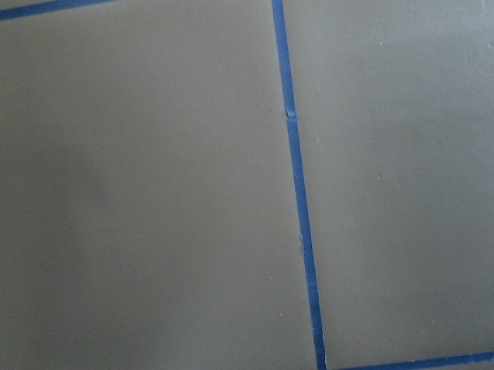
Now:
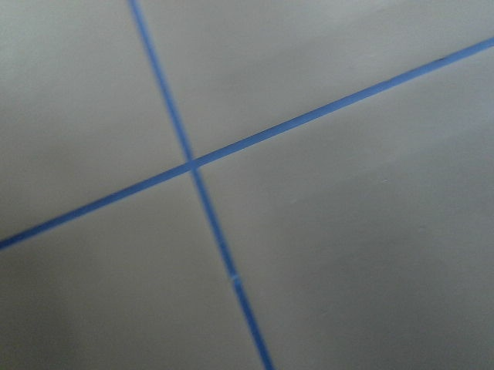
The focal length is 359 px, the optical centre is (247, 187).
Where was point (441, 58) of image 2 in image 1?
out of view
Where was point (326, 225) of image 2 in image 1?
[408, 83]
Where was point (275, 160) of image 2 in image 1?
out of view
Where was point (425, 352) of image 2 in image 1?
[471, 244]
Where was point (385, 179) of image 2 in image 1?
[491, 47]
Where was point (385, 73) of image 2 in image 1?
out of view
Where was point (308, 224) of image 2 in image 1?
[388, 77]
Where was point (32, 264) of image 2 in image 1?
[59, 46]
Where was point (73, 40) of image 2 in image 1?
out of view
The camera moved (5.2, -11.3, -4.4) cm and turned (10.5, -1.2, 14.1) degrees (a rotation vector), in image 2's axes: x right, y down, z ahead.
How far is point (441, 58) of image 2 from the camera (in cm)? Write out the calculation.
Match in image 1: out of view, so can't triangulate
Estimated depth ≈ 40.0 cm
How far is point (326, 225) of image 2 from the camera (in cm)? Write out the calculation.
Match in image 1: (408, 83)
Lens distortion: small
Without the rotation = (408, 83) rotated by (-10.5, 1.2, -14.1) degrees = (388, 115)
Shift in y = 115 - 225 = -110 px
Pixels from centre = 115 - 187 = -72 px
Depth = (focal length * move down - pixels from centre * move ahead) / shift = (359 * (-11.3) - (-72) * (-4.4)) / (-110) = (-4056.7 - 316.8) / (-110) = -4373.5 / (-110) = 39.8 cm
